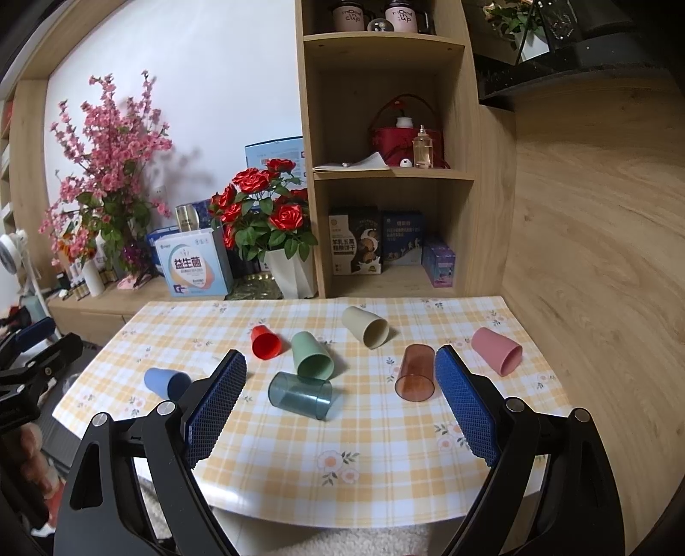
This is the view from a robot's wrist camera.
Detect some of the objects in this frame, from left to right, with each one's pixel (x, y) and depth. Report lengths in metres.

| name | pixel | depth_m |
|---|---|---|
| blue cup | [168, 384] | 0.392 |
| white blue box | [194, 263] | 0.837 |
| red rose bouquet | [257, 214] | 0.615 |
| white blue box | [257, 155] | 0.849 |
| red cup | [266, 344] | 0.563 |
| white flower pot | [296, 279] | 0.762 |
| green cup | [311, 359] | 0.522 |
| beige cup | [368, 328] | 0.592 |
| white blue box | [403, 232] | 0.937 |
| brown transparent cup | [415, 382] | 0.447 |
| glass perfume bottle | [423, 146] | 0.629 |
| red cup | [502, 354] | 0.429 |

